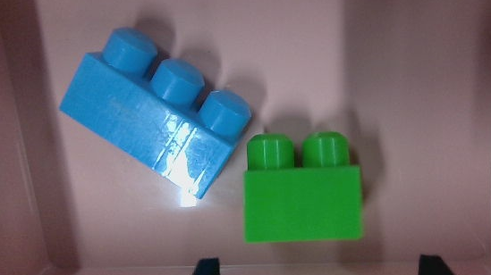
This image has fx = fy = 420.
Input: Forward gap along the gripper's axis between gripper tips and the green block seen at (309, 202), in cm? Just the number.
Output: 6
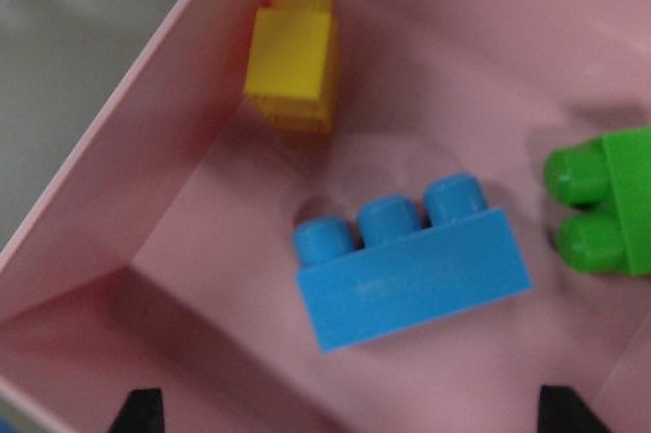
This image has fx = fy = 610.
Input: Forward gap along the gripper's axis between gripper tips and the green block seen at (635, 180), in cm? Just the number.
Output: 11
